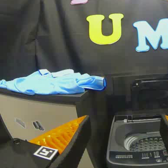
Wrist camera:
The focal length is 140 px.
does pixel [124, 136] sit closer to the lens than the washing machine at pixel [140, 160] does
No
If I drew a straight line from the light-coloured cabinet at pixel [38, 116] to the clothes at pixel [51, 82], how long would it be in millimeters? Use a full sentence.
The straight-line distance between the light-coloured cabinet at pixel [38, 116] and the clothes at pixel [51, 82] is 133 mm.
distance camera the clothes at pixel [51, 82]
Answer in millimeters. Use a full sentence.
Seen from the camera, the clothes at pixel [51, 82] lies at a depth of 452 mm.
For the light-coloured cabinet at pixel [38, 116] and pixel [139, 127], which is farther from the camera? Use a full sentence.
When the light-coloured cabinet at pixel [38, 116] and pixel [139, 127] are compared by camera distance, the farther is pixel [139, 127].
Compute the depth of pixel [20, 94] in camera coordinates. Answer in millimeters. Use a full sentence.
From where the picture was taken, pixel [20, 94] is about 421 mm away.
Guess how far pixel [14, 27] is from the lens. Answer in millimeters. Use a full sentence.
Pixel [14, 27] is at a depth of 970 mm.
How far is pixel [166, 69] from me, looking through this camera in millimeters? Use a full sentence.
Pixel [166, 69] has a depth from the camera of 982 mm.
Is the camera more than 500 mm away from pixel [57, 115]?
No
